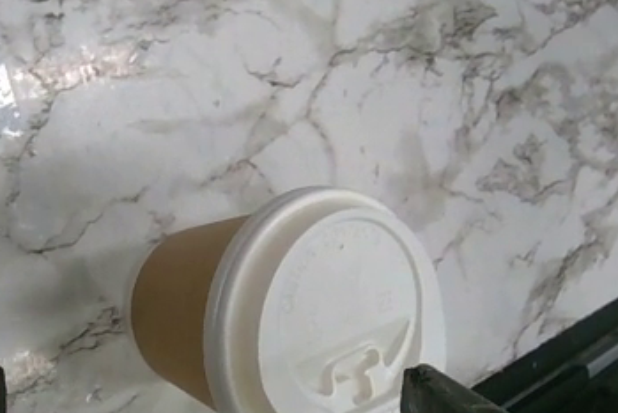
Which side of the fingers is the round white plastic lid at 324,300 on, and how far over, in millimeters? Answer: 34 mm right
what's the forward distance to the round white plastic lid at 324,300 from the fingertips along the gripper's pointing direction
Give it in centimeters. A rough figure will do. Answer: 5 cm
